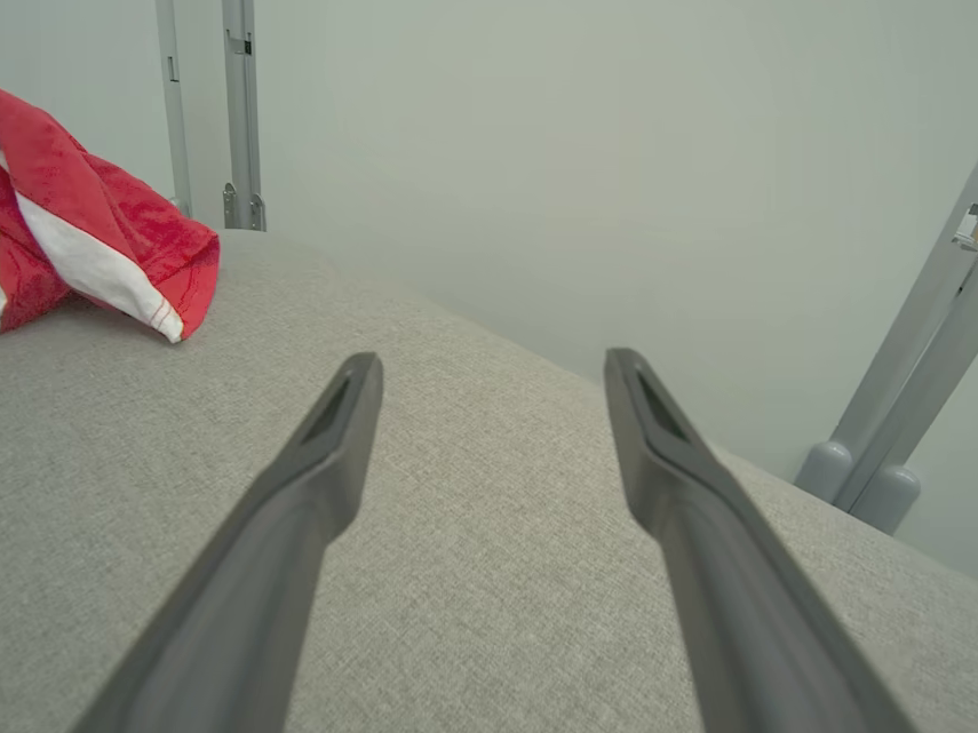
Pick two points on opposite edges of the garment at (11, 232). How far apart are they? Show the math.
True span ≈ 12.8 cm
Opposite edges: (10, 93), (13, 328)
Apparent span = √((13 − 10)² + (328 − 93)²) = 235 px
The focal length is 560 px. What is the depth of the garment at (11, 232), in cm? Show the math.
Distance = focal length × true span ÷ apparent span = 560 × 12.8 ÷ 235 = 30.5 cm
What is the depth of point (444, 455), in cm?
27.6
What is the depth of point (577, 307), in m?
0.69
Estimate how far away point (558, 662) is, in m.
0.19
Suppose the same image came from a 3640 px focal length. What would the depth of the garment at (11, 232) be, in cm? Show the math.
Distance = focal length × true span ÷ apparent span = 3640 × 12.8 ÷ 235 = 198.3 cm
